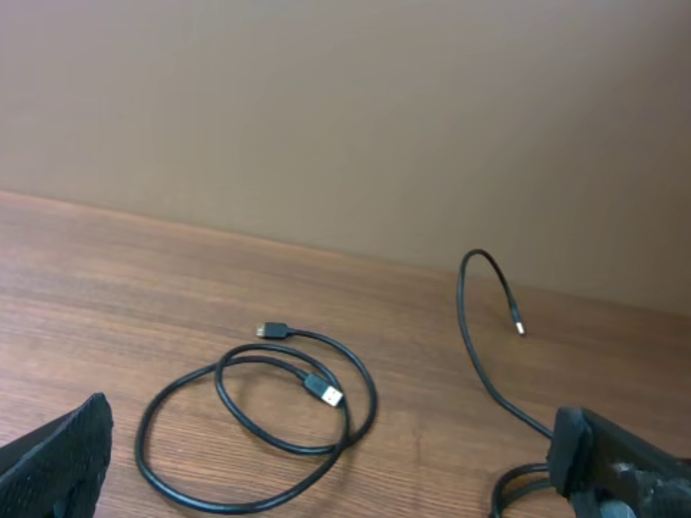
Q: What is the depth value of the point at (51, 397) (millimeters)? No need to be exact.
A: Roughly 323 mm.
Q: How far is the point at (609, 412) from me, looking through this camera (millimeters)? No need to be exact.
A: Roughly 425 mm.
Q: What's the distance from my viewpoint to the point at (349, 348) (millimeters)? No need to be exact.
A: Roughly 441 mm.
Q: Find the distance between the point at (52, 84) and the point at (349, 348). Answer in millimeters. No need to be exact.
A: Roughly 495 mm.
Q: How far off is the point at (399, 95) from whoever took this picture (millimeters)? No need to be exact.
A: Roughly 555 mm.
